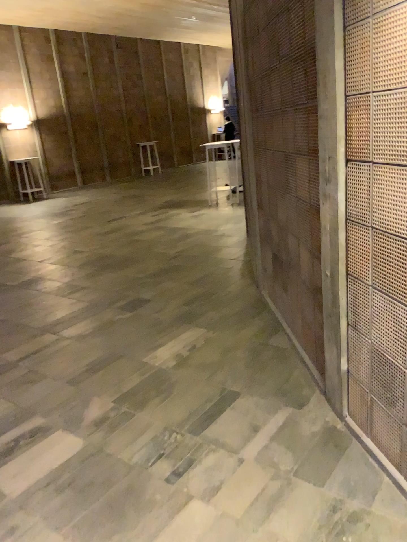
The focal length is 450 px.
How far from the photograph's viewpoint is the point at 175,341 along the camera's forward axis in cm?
341

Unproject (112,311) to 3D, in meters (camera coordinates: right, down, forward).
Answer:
(-0.82, 0.42, 4.11)

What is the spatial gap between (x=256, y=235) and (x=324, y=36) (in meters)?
2.02

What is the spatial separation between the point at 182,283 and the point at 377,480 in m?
2.94

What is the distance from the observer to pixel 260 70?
3.03 m

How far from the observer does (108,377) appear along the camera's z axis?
3.00 meters

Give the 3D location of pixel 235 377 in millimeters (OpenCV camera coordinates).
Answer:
(206, 704, 2832)

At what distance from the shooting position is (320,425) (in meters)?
2.30

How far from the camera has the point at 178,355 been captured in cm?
318

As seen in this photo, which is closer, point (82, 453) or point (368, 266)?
point (368, 266)

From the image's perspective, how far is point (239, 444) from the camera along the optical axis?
2232 millimetres

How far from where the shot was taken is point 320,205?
213 centimetres

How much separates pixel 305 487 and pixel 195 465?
1.70 ft

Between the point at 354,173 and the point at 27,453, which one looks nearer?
the point at 354,173

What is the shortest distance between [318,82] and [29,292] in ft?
12.9

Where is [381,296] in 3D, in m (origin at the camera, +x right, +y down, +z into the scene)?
(0.70, 0.12, 1.76)

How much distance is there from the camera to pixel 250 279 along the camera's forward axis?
4.44m

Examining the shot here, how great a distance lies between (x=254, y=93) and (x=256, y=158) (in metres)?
0.47

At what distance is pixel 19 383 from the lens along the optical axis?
3.06 meters

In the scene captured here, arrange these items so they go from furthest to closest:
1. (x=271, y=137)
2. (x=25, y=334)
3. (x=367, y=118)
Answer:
1. (x=25, y=334)
2. (x=271, y=137)
3. (x=367, y=118)

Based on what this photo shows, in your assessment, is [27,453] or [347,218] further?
[27,453]

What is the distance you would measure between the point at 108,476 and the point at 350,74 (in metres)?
2.05

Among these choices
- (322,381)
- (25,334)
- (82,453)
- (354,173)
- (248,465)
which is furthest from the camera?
(25,334)
